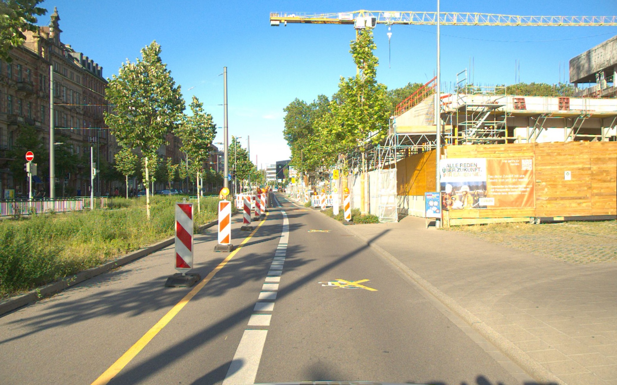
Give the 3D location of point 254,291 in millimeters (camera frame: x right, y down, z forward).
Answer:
(-870, 1447, 7708)

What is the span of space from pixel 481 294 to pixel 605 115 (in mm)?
35464

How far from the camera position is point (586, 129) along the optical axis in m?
40.7

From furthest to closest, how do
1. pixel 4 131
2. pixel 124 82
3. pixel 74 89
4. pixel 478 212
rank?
pixel 74 89
pixel 4 131
pixel 478 212
pixel 124 82

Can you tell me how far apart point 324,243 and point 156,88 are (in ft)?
26.1

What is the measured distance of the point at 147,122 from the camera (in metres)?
17.7

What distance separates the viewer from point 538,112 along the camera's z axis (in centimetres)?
3482

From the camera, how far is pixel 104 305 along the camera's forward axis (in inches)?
263

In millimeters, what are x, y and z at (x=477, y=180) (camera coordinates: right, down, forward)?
(5822, -289, 18399)

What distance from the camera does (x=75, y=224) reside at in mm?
14244

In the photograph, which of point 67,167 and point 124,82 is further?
point 67,167

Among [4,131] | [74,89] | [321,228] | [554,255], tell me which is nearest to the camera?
[554,255]

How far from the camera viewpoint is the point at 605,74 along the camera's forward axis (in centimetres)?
6194

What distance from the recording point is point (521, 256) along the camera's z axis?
10.4 metres

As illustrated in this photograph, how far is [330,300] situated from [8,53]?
19.3ft

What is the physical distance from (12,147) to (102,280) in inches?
1988

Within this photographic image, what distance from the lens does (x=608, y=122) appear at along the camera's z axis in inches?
1498

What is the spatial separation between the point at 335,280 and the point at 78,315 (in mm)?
4038

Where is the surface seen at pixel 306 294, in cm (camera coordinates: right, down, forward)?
(-11, 144, 744)

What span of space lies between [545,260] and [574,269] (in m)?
1.17

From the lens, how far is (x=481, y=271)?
29.7 feet

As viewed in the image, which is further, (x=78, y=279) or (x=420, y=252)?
(x=420, y=252)

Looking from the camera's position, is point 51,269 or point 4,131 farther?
point 4,131
